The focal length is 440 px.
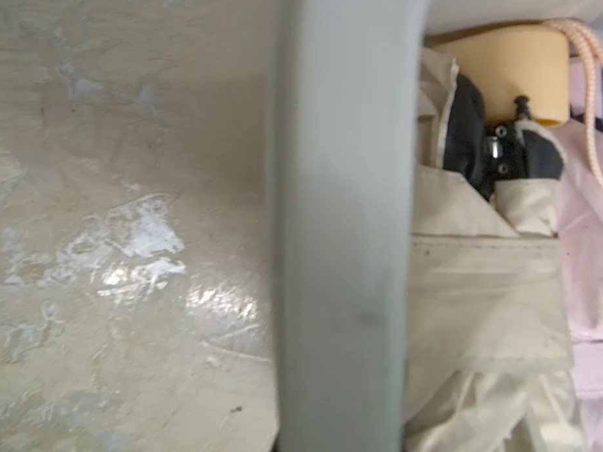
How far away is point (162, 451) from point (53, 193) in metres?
0.11

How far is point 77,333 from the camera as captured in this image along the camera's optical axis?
0.633ft

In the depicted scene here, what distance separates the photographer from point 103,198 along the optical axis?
0.592ft

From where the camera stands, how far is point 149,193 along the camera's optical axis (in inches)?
7.15

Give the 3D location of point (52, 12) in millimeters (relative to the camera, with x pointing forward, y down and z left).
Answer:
(162, -74, 90)

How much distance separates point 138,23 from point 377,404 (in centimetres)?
15.8

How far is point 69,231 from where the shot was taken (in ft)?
0.60

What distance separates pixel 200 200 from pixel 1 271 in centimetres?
7.8

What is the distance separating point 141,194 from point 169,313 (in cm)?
4.9

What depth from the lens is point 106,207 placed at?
18.1 cm

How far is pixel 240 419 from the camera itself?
0.21m

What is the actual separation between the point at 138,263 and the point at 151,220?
18mm

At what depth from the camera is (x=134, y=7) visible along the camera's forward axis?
164 mm

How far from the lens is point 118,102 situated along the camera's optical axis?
6.76 inches

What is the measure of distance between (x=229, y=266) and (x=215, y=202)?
0.03 metres

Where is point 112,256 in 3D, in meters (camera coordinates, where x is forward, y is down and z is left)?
(0.187, 0.010, 0.075)

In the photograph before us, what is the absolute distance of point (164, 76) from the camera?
17.1cm

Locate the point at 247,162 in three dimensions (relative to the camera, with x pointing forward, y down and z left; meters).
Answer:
(0.182, -0.026, 0.022)
